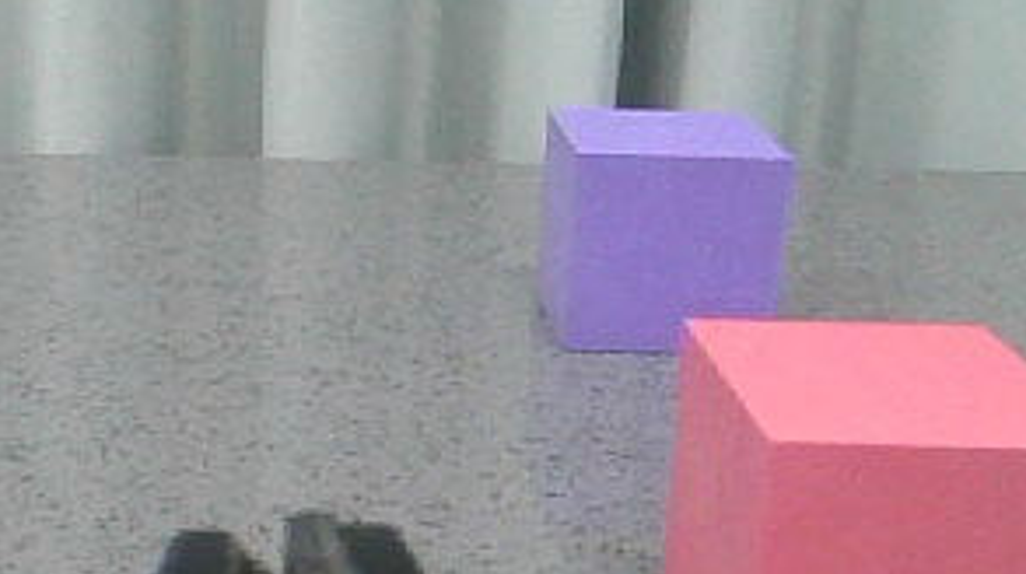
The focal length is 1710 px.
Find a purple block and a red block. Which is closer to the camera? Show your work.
Purple block: at (667, 204), depth ≈ 48.1 cm
Red block: at (891, 495), depth ≈ 28.5 cm
Compare the depths: 28.5 < 48.1
Closer to the camera: red block
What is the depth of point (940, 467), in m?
0.283
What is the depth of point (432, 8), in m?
0.716
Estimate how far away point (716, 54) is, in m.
0.703
